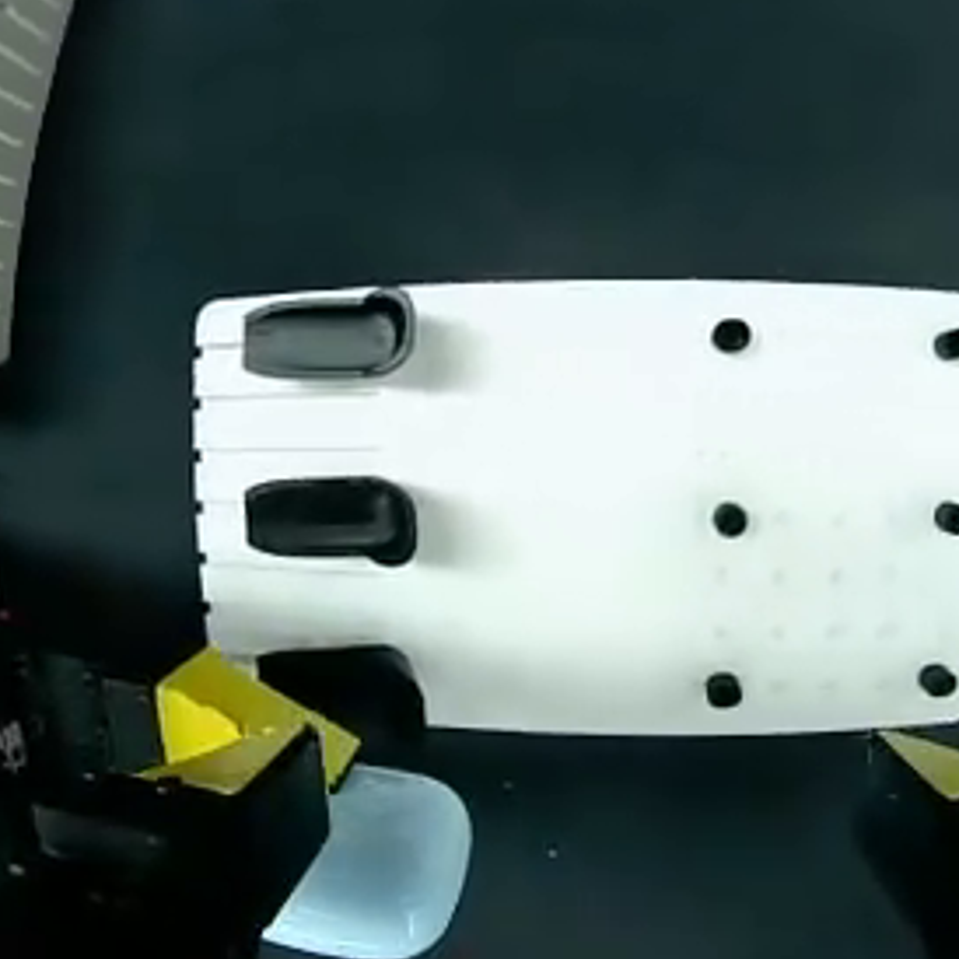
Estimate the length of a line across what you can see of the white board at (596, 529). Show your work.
Actual span ~ 15.6 cm
Edges: (596, 285), (596, 729)
Span in the image = 729 - 285 = 444 px
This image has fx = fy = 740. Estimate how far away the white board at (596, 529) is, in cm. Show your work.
Distance from the camera = focal length * actual span / span in the image = 740 * 15.6 / 444 = 26.0 cm
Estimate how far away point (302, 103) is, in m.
0.255
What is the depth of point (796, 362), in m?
0.241
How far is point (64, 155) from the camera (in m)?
0.265
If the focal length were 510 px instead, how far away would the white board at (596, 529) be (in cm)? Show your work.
Distance from the camera = focal length * actual span / span in the image = 510 * 15.6 / 444 = 17.9 cm
